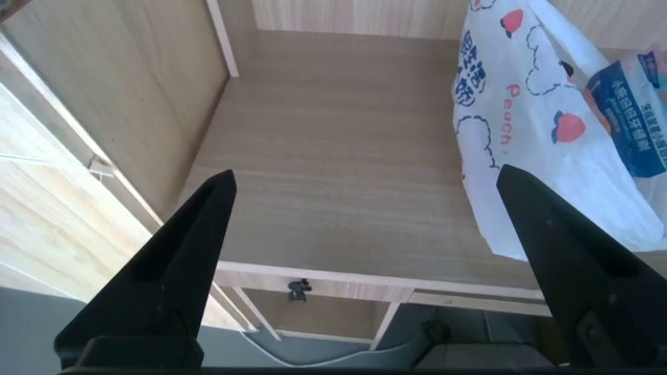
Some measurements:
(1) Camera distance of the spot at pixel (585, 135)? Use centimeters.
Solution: It's 29.6 centimeters away.
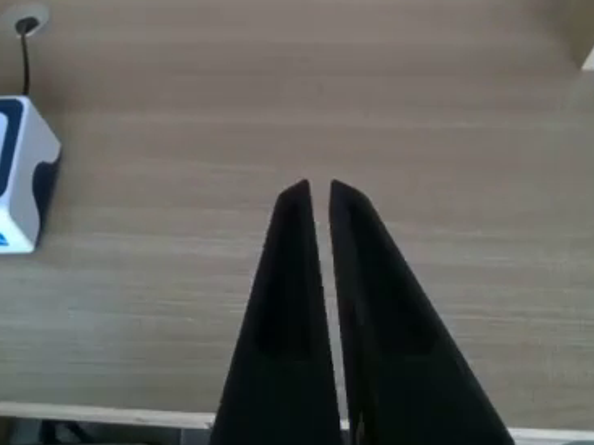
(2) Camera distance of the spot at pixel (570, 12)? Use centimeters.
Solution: It's 55.2 centimeters away.
